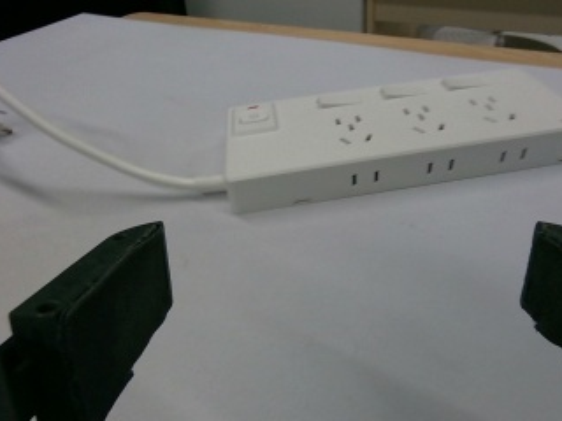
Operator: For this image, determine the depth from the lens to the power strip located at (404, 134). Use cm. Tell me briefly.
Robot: About 21.5 cm.
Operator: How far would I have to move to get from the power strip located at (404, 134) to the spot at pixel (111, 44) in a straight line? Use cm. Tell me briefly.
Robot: Roughly 43.1 cm.
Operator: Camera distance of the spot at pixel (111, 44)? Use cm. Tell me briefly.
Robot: Depth: 49.5 cm.
